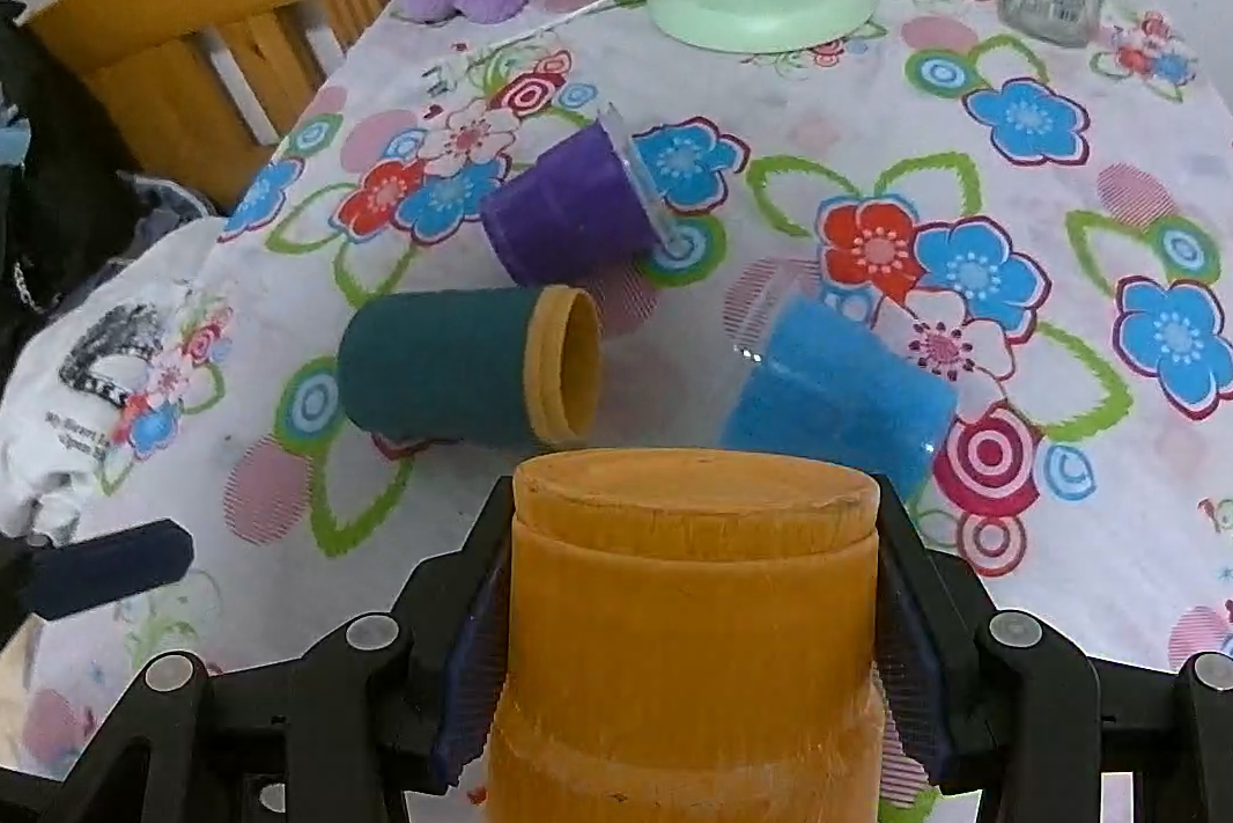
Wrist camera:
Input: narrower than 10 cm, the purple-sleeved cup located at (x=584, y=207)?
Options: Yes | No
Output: Yes
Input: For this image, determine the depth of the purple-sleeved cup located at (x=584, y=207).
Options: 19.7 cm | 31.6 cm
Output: 31.6 cm
